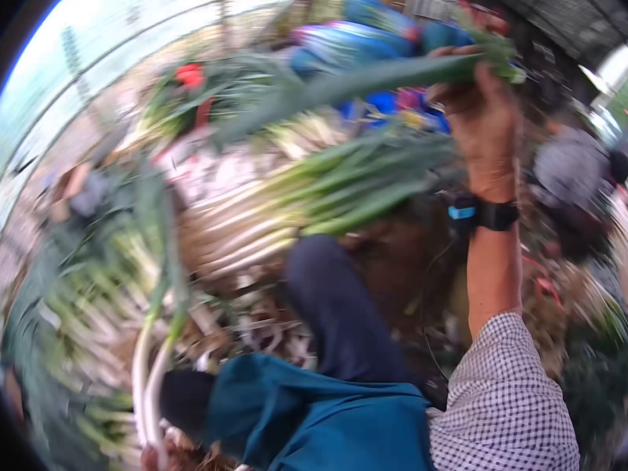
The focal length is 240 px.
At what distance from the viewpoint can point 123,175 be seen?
2.910 feet

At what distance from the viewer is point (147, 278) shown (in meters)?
0.701

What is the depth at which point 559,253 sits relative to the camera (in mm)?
1004

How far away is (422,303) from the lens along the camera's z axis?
32.99 inches

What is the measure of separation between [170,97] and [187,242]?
1104 mm

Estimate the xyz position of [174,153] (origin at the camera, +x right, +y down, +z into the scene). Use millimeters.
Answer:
(-714, -413, 1027)

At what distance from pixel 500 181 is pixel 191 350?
2.840 feet

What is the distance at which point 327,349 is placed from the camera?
41.8cm

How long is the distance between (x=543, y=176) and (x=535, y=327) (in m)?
0.799

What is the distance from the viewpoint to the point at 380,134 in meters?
0.756

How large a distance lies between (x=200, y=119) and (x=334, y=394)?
1.297 metres

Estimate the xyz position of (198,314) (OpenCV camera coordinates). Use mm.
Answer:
(-380, 249, 689)

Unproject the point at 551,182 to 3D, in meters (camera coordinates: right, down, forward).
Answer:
(1.115, -0.272, 0.709)

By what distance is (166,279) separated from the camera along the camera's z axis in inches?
25.52

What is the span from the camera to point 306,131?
1031mm

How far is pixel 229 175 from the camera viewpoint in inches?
41.25
